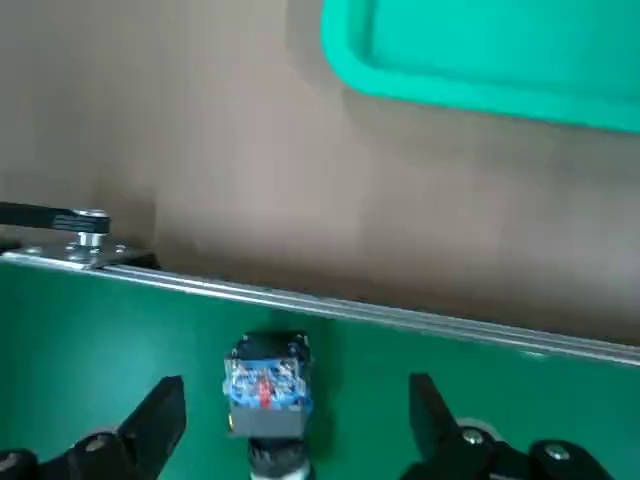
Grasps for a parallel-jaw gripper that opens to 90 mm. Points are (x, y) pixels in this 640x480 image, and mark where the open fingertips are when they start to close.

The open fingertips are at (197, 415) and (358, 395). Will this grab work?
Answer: Yes

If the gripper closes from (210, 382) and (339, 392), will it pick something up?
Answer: Yes

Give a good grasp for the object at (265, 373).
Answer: [[213, 382], [335, 379]]

